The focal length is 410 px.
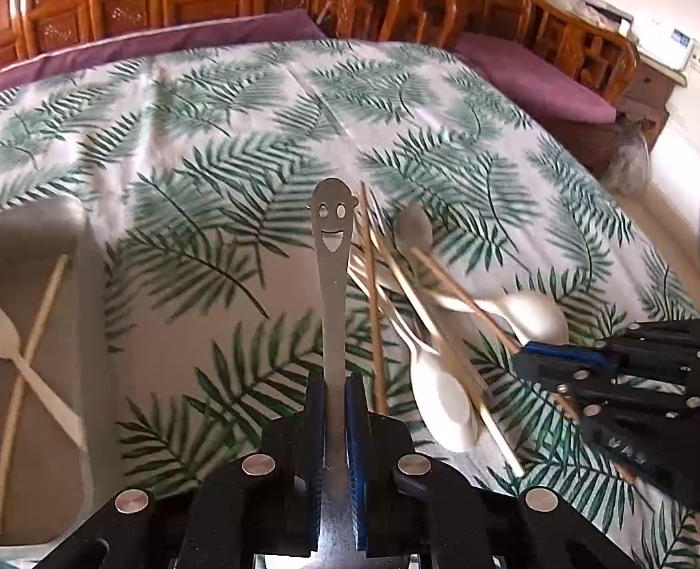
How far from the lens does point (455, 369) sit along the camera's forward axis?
0.226m

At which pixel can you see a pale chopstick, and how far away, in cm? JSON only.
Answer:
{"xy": [10, 428], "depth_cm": 16.1}

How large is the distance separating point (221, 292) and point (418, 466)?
0.647ft

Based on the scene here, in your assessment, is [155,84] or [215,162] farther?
[155,84]

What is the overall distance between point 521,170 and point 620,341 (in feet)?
0.867

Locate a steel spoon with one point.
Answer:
(333, 270)

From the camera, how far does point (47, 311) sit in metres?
0.212

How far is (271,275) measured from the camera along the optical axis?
10.37 inches

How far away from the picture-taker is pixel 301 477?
7.7 centimetres

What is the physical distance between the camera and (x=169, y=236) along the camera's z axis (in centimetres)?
27.2

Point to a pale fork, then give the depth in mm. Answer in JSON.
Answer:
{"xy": [4, 350], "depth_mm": 184}

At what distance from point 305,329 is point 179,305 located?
8.0cm

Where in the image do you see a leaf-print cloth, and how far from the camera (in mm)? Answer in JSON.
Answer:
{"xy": [217, 124], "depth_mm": 374}

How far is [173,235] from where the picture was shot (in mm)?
273

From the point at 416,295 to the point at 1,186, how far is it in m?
0.394

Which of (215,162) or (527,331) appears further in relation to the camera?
(215,162)

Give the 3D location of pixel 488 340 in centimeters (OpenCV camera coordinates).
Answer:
(9.1, 3.7, 25.6)

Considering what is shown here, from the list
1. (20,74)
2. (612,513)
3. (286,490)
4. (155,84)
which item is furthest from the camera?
(20,74)

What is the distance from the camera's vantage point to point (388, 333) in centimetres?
24.9

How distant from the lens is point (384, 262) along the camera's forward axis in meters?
0.277

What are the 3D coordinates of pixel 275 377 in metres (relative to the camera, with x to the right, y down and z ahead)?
(-0.041, 0.051, 0.220)
